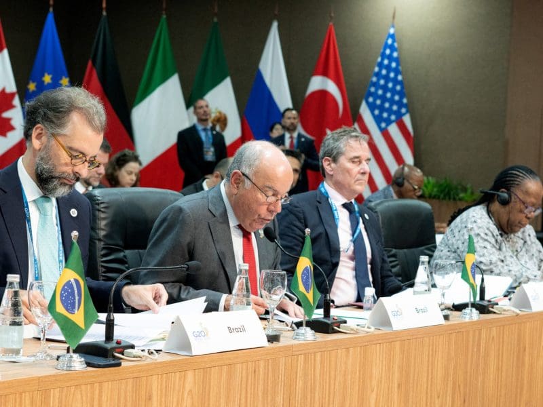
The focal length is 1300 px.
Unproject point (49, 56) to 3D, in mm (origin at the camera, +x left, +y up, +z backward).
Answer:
(2220, 1472, -13065)

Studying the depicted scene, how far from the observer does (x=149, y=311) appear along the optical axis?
3813 mm

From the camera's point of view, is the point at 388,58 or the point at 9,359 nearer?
the point at 9,359

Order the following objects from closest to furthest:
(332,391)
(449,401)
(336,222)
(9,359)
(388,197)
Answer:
(9,359), (332,391), (449,401), (336,222), (388,197)

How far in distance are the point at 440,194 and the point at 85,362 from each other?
1103cm

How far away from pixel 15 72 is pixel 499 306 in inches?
493

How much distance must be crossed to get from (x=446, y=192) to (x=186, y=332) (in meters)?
10.7

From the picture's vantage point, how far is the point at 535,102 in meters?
13.4

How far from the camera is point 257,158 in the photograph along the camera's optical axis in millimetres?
4653

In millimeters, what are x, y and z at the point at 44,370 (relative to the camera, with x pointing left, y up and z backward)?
(452, -333, -2595)

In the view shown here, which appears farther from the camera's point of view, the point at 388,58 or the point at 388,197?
the point at 388,58

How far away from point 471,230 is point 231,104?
796 cm

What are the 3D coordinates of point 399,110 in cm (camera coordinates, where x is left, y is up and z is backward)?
(-138, 100, -1408)

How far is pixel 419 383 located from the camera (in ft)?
13.7

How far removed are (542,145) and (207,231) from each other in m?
9.20

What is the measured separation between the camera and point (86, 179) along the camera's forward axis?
28.8 ft

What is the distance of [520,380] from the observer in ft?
16.3

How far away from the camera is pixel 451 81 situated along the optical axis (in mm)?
14177

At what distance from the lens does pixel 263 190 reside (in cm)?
462

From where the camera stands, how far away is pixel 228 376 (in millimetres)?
3113

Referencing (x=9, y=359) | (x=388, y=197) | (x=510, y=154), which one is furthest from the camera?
(x=510, y=154)

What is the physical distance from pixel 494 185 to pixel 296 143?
6196 millimetres
